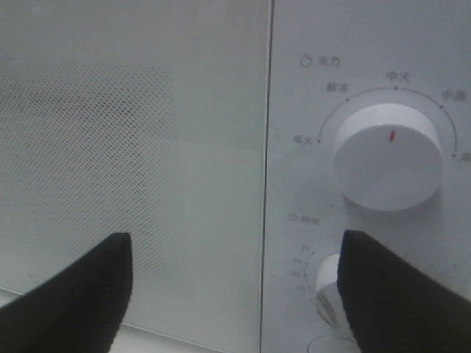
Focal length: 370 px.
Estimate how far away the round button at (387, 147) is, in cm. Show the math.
Physical size ≈ 3.9 cm
Edge pixels: (387, 104), (387, 210)
Size in pixels = 210 - 104 = 106 px
Distance = focal length × physical size / size in pixels = 370 × 3.9 / 106 = 13.6 cm
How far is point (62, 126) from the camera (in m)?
0.187
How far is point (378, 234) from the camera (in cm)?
16.0
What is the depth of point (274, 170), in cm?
16.1
